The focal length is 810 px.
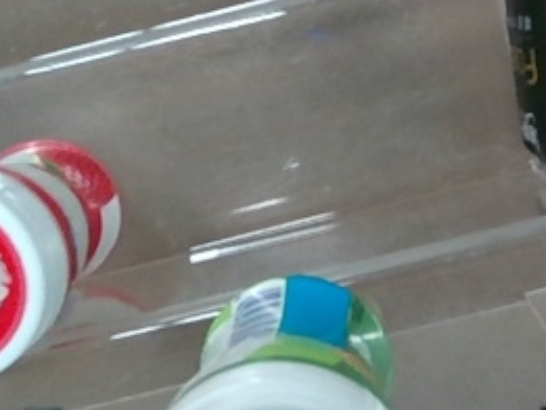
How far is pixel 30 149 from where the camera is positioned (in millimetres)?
271

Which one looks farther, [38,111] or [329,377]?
[38,111]

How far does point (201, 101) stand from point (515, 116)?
0.466ft

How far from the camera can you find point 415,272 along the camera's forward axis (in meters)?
0.228

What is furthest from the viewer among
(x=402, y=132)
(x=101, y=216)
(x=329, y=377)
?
(x=402, y=132)

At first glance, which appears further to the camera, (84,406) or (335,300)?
(84,406)

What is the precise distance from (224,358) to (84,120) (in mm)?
222

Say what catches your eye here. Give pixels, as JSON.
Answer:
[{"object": "acrylic stand", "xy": [306, 120]}]

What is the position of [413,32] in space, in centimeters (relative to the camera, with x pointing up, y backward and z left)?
(7.7, -35.1, -6.2)

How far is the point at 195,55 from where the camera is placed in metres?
0.362

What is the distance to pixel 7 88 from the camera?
1.107 feet

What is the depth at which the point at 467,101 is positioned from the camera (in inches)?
13.96

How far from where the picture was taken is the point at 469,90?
0.354m

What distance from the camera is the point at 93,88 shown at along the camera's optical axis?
368mm

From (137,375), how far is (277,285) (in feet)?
0.205

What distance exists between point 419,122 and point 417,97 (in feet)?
0.038

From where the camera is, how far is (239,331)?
0.643 ft

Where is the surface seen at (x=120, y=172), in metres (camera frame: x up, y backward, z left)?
(0.015, -0.376, 0.069)
